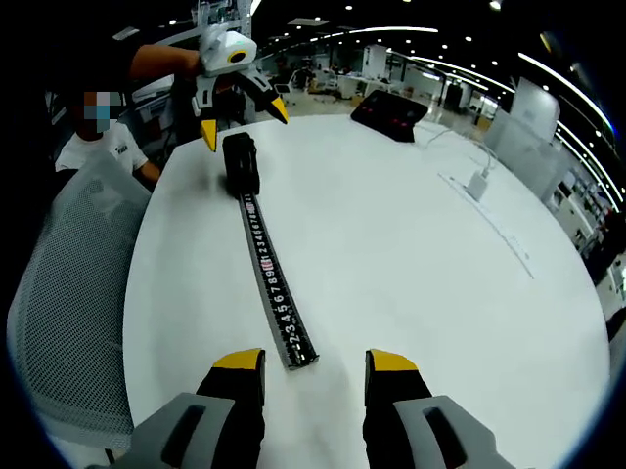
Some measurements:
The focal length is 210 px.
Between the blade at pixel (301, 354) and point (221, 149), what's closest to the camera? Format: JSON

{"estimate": "blade at pixel (301, 354)"}

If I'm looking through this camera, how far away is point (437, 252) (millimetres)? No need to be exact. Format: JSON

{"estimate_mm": 224}

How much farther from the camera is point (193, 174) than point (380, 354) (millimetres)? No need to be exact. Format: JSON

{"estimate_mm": 259}

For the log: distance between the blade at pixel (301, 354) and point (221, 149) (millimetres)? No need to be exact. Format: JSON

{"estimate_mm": 474}

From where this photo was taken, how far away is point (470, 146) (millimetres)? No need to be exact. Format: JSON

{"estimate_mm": 538}

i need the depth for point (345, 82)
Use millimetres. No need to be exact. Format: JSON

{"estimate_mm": 3292}

